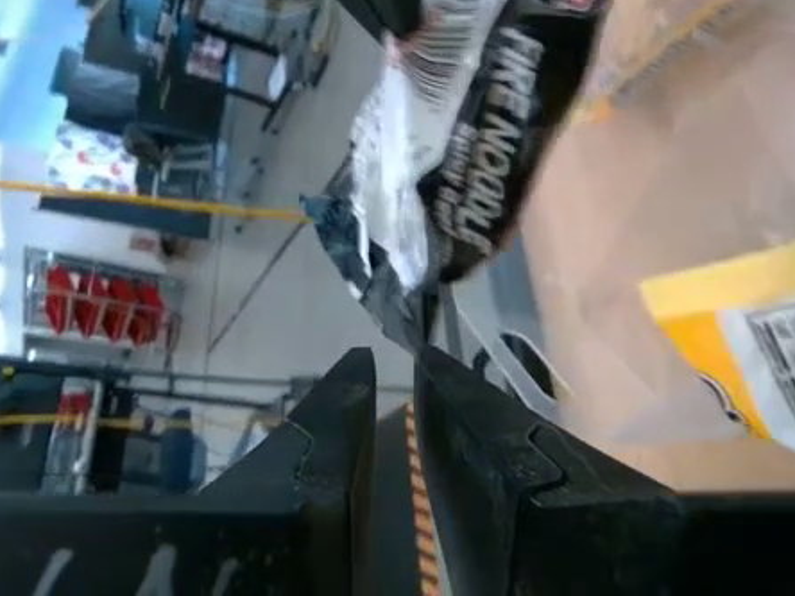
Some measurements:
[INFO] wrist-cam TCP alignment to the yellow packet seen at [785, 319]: 8.5 cm to the right, then 0.4 cm up.
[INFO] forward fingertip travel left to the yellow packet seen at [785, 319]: 1.8 cm.
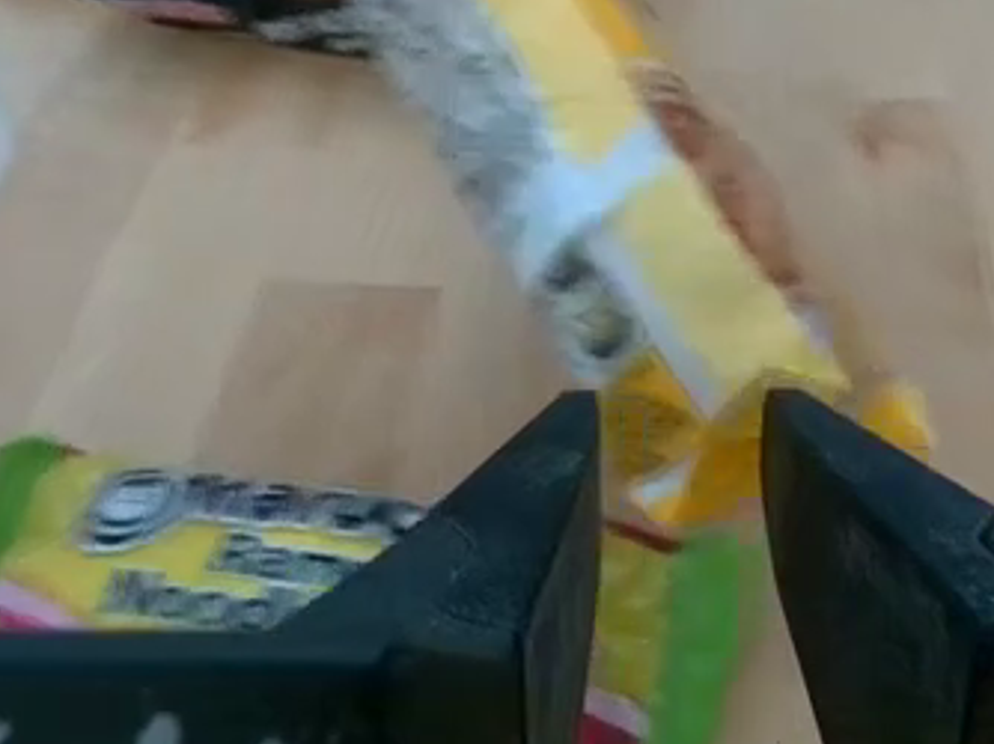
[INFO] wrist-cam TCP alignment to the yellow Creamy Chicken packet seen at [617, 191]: 0.8 cm to the left, then 2.5 cm up.
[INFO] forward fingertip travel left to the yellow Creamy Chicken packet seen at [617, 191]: 1.8 cm.
